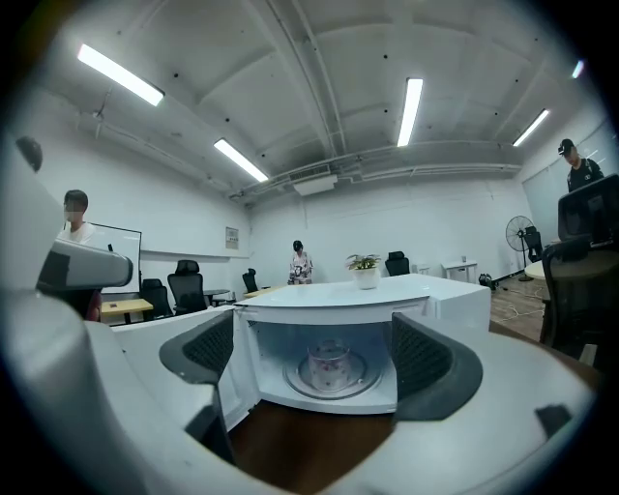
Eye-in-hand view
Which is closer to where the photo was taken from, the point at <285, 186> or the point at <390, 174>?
point at <390, 174>
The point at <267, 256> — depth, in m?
4.03
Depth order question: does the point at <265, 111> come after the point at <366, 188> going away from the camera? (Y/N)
N
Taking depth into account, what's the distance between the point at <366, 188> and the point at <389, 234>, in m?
1.24
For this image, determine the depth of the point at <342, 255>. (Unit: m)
3.31
